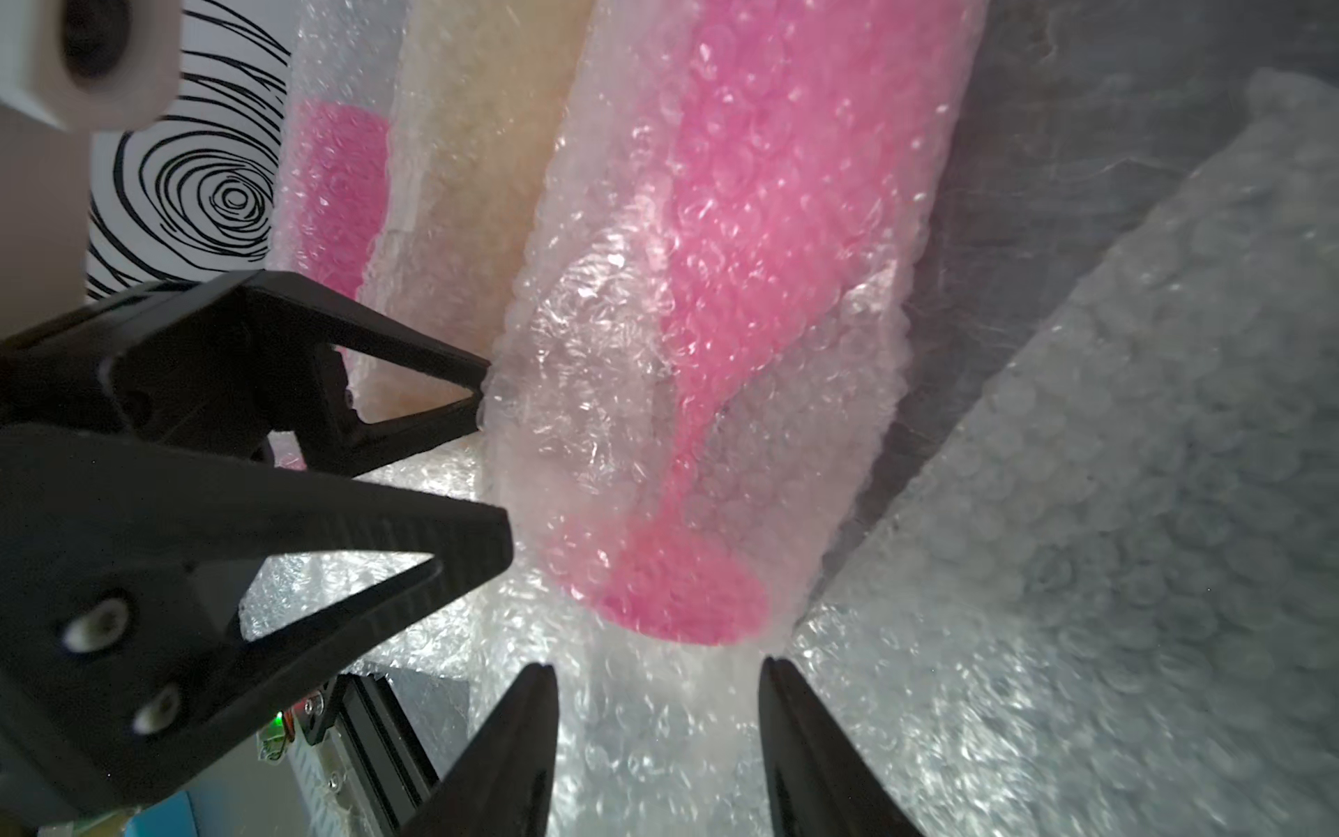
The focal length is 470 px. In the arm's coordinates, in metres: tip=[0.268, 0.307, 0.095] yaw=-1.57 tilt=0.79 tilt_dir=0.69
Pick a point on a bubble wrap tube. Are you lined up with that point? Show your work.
Bubble wrap tube: pixel (1067, 649)
Where the gripper would land, going straight down: (783, 601)
Offset right in the picture ≈ 0.074 m
Offset up in the picture ≈ -0.004 m
Picture right, in the arm's axes = (cos(yaw), sin(yaw)) = (cos(-1.57), sin(-1.57)) = (0.001, -1.000)
Picture up, in the arm's axes = (-sin(yaw), cos(yaw)) = (1.000, 0.001)
Move = offset right × picture right + offset up × picture up = 0.074 × (0.001, -1.000) + (-0.004) × (1.000, 0.001) = (-0.004, -0.074) m
Target = tip + move = (0.268, 0.307) + (-0.004, -0.074) = (0.264, 0.233) m
Distance to move = √((-0.004)² + (-0.074)²) = 0.074 m
Lined up (within 0.02 m)? 0.074 ≥ 0.02, so no
